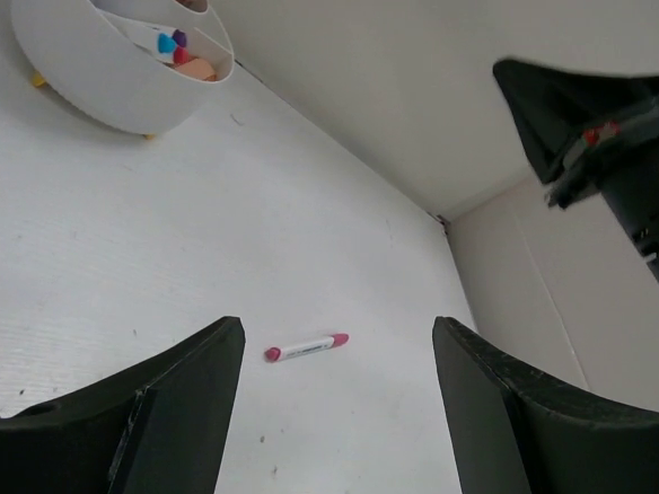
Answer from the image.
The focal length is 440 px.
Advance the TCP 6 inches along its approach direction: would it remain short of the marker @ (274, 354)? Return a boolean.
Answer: false
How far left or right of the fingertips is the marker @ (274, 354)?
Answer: left: 2.6 inches
